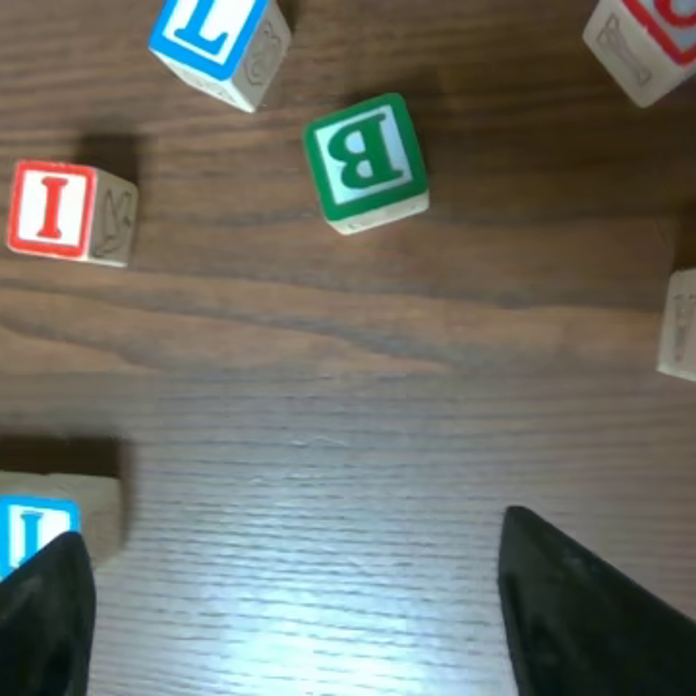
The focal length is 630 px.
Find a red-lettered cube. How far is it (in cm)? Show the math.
Pixel: (74, 202)
Edges: (13, 205), (134, 220)
Apparent size = √((134 − 13)² + (220 − 205)²) = 122 px
Actual size ≈ 4.0 cm
Distance = focal length × actual size ÷ apparent size = 630 × 4.0 ÷ 122 = 20.7 cm
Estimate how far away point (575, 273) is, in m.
0.194
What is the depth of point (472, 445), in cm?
20.3
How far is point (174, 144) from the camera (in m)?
0.223
